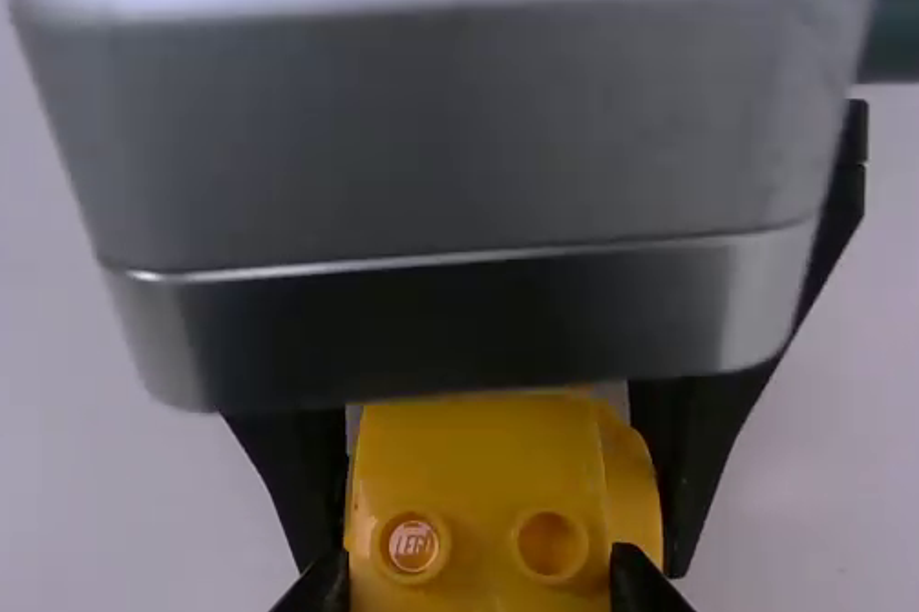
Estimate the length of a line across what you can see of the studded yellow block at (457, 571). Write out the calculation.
Actual size ≈ 3.1 cm
Edges: (348, 571), (609, 571)
Size in pixels = 609 − 348 = 261 px
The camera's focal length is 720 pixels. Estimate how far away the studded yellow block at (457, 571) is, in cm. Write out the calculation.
Depth = focal length × actual size / size in pixels = 720 × 3.1 / 261 = 8.6 cm
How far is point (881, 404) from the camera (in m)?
0.166
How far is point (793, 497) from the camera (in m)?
0.156
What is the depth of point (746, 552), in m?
0.151
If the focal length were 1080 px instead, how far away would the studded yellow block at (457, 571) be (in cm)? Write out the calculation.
Depth = focal length × actual size / size in pixels = 1080 × 3.1 / 261 = 12.8 cm
